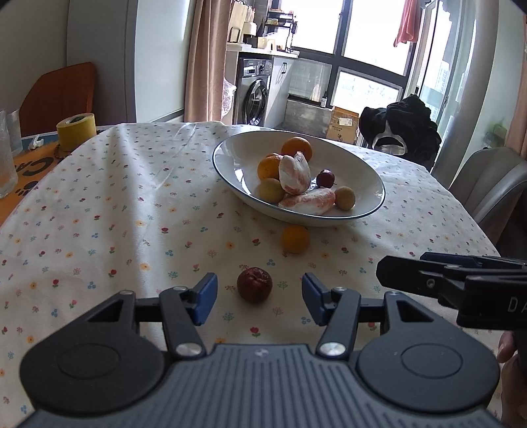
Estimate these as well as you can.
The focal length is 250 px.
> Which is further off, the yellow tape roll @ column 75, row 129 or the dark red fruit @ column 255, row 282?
the yellow tape roll
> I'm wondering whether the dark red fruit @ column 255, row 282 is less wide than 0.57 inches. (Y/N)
N
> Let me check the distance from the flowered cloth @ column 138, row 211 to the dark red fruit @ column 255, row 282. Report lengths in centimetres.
13 centimetres
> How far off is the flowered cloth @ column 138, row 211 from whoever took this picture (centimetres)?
21 centimetres
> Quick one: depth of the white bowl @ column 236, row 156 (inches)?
12 inches
